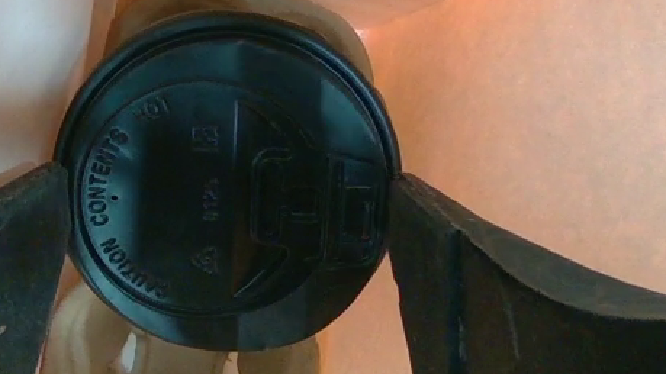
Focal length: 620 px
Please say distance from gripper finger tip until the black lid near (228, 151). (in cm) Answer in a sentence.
The black lid near (228, 151) is located 0.7 cm from the end effector's fingertips.
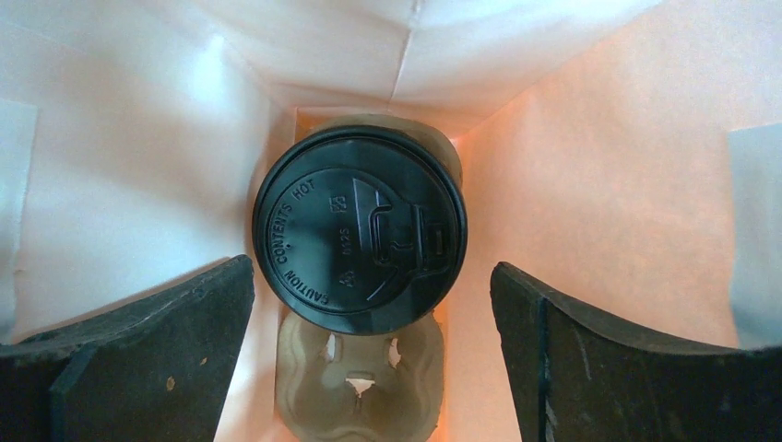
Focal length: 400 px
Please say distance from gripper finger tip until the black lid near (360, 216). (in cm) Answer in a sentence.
The black lid near (360, 216) is located 2.3 cm from the end effector's fingertips.
